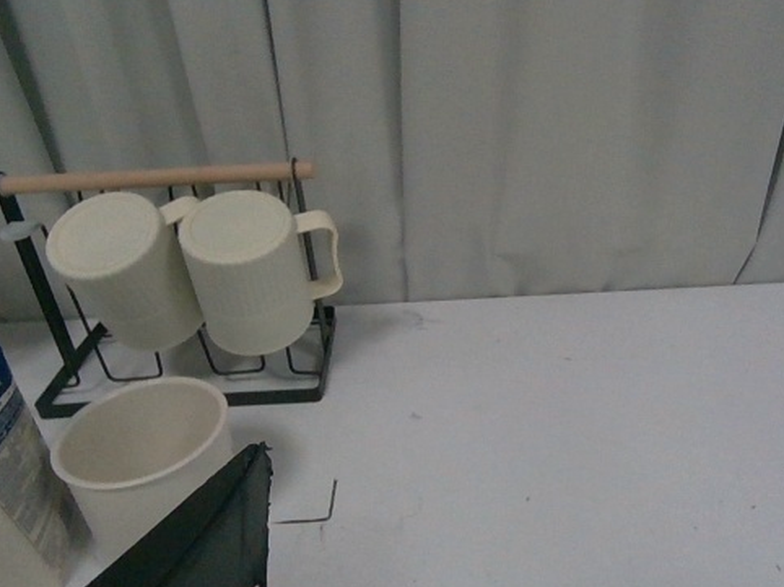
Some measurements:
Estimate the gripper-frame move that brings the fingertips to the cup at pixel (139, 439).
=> 21.2cm left, 21.4cm down, 23.7cm forward.
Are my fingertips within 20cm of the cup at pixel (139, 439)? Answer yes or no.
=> No.
